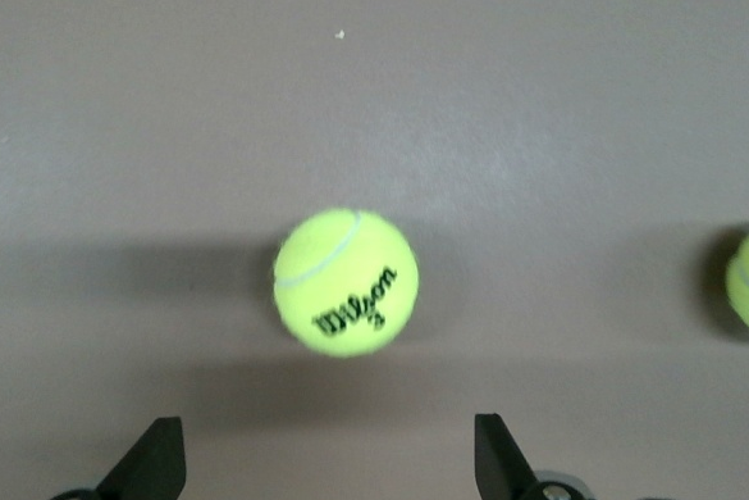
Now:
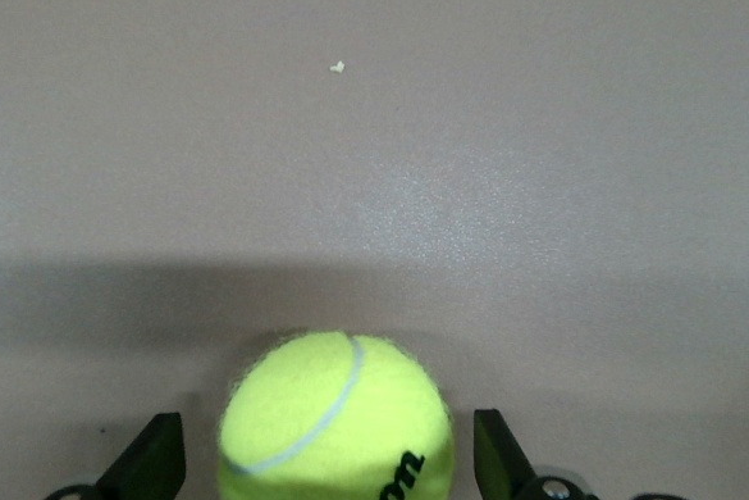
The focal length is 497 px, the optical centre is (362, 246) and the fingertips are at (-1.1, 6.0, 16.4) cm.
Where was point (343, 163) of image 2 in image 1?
[345, 103]
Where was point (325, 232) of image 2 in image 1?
[335, 150]
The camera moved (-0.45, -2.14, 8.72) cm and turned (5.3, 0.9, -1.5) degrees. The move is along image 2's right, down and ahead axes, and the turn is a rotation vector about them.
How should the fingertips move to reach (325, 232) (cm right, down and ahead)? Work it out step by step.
Match in image 1: (335, 150)
Lens distortion: small
Corrected for the turn = (335, 150) rotated by (-5.3, -0.9, 1.5) degrees = (329, 196)
Parallax in y = 196 - 232 = -36 px
Pixels from centre = 196 - 246 = -50 px
Depth = (focal length * move down - pixels from centre * move ahead) / parallax = (497 * (-2.14) - (-50) * 8.72) / (-36) = (-1063.58 - (-436)) / (-36) = -627.58 / (-36) = 17.4 cm
Right of the camera = (x - centre x) * depth / focal length = (325 - 362) * 17.4 / 497 = -1.3 cm
Down from the camera = (y - centre y) * depth / focal length = (232 - 246) * 17.4 / 497 = -0.5 cm
From the fingertips = (right, down, depth) - fingertips = (-1.3, -0.5, 17.4) - (-1.1, 6.0, 16.4) = (-0.2, -6.5, 1.0) cm
Between the fingers? no
